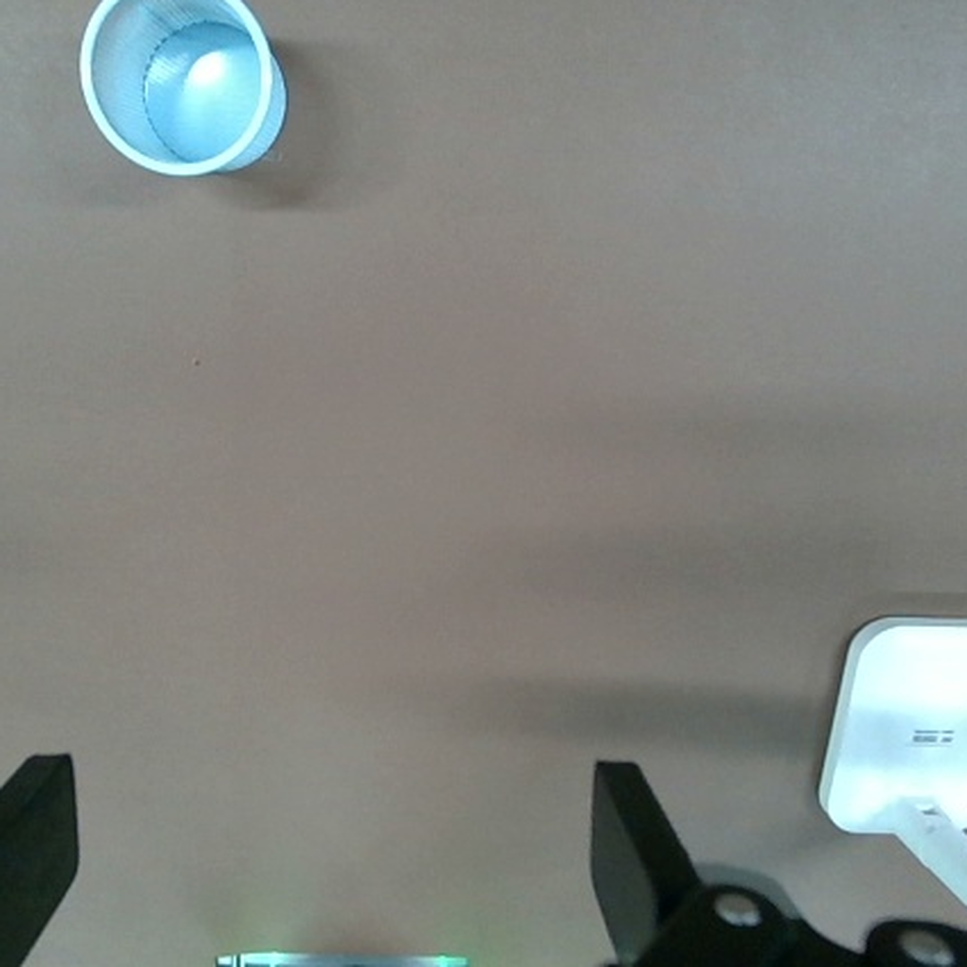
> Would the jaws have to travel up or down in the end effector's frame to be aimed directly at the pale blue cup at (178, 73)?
up
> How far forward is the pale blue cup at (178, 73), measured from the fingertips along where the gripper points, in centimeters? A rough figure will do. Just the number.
35
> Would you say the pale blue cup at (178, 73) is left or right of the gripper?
left
